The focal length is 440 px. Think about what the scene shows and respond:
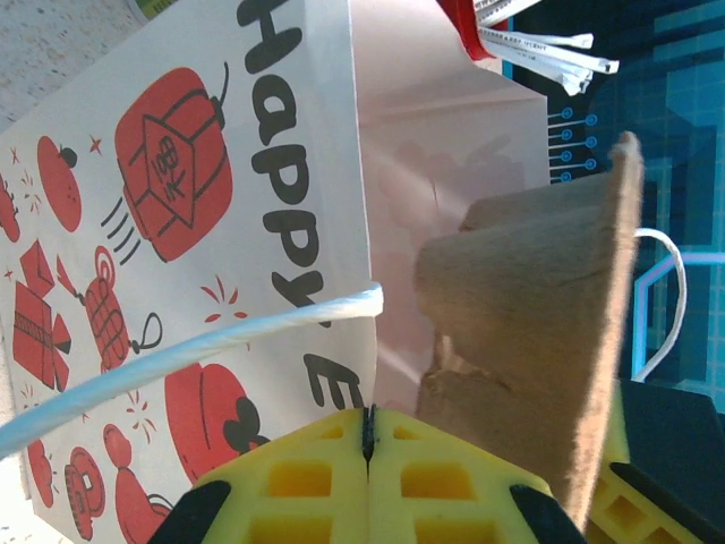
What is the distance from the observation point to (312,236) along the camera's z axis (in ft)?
0.33

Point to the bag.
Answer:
(227, 170)

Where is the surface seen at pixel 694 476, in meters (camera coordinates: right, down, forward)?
(0.092, 0.057, 0.121)

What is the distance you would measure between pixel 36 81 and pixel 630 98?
78.0 cm

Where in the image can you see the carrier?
[532, 319]

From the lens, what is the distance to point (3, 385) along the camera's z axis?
0.808ft

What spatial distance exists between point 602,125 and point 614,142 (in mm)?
36

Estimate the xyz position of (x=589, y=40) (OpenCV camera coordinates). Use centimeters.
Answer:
(24.4, -24.8, 46.8)

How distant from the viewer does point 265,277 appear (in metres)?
0.11

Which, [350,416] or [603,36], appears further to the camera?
[603,36]

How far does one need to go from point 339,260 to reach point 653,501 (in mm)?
107

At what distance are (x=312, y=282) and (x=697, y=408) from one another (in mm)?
136

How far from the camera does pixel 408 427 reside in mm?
80

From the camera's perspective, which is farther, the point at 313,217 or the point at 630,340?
the point at 630,340

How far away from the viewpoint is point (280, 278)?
0.11 m

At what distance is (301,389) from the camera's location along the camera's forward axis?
0.11 metres

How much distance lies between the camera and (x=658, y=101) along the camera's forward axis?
67.5 centimetres

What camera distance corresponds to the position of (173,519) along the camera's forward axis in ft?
0.18

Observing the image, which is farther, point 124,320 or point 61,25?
point 61,25
